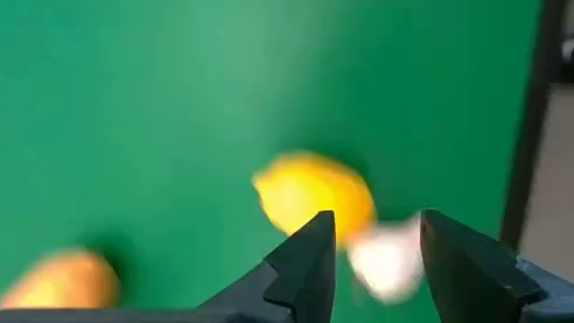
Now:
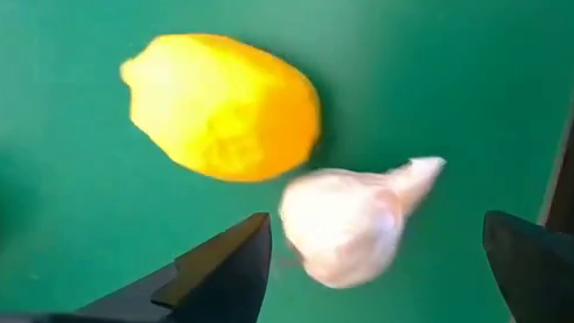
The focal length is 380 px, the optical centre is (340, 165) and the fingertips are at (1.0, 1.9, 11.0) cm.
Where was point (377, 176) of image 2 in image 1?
[400, 224]
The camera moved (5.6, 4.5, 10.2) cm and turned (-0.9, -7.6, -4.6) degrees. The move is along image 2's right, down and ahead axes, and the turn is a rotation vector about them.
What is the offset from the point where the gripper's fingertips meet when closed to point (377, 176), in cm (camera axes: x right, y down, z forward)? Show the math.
Same point in image 1: (400, 224)
Lens distortion: small
With the camera's turn undone = (400, 224) rotated by (0.9, 7.6, 4.6) degrees = (448, 226)
Shift in x = 448 - 377 = 71 px
Pixels from centre = 448 - 340 = 108 px
Depth = (focal length × move right - pixels from centre × move ahead) / shift = (380 × 5.6 - 108 × 10.2) / 71 = (2128 - 1101.6) / 71 = 1026.4 / 71 = 14.5 cm
Right of the camera = (x - centre x) × depth / focal length = (377 - 340) × 14.5 / 380 = 1.4 cm
Down from the camera = (y - centre y) × depth / focal length = (176 - 165) × 14.5 / 380 = 0.4 cm
From the fingertips = (right, down, depth) - fingertips = (1.4, 0.4, 14.5) - (1.0, 1.9, 11.0) = (0.4, -1.5, 3.5) cm
Between the fingers? no
